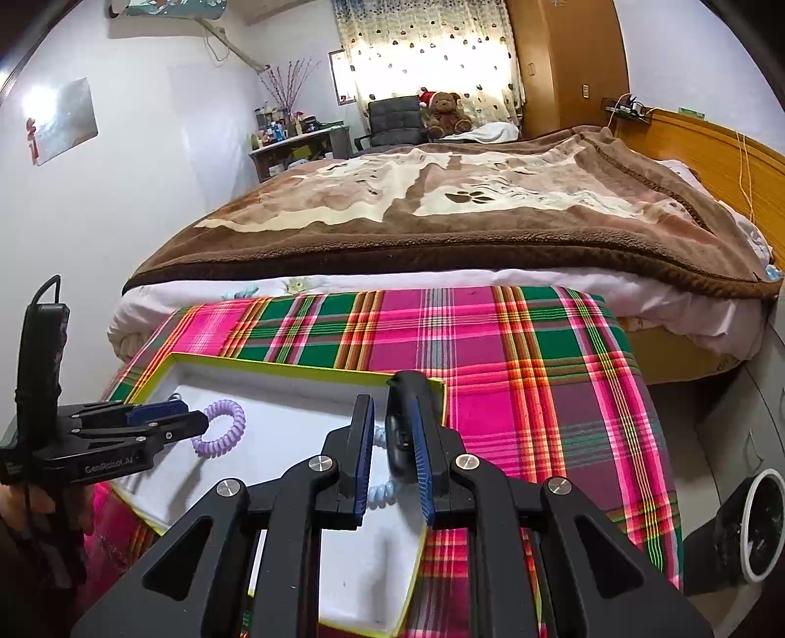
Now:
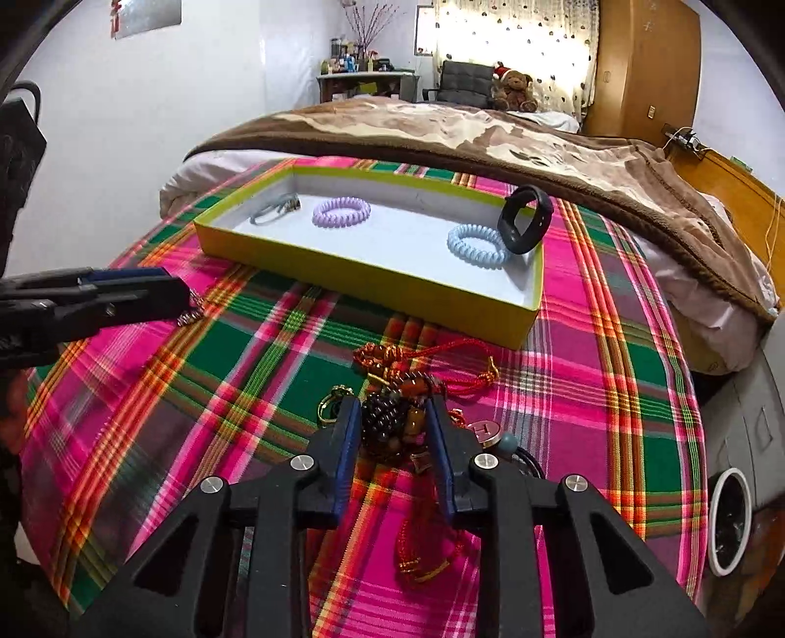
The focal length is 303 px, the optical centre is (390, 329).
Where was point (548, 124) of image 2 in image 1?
[487, 139]
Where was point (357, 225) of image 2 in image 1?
[231, 448]
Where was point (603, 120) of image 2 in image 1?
[541, 115]
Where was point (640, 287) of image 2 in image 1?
[617, 428]
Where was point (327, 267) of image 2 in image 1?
hidden
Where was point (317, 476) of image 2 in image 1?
on the gripper
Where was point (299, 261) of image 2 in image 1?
hidden
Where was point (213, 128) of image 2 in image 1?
[156, 236]
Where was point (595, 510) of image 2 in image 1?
on the gripper
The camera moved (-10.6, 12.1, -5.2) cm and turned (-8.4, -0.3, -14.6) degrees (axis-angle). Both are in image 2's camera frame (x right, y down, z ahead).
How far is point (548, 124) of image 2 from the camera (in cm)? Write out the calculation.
In image 1: (487, 139)
Lens distortion: too large to triangulate
Depth: about 157.4 cm
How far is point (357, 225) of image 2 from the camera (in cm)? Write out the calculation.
In image 1: (231, 448)
Lens distortion: too large to triangulate
Depth: about 25.6 cm
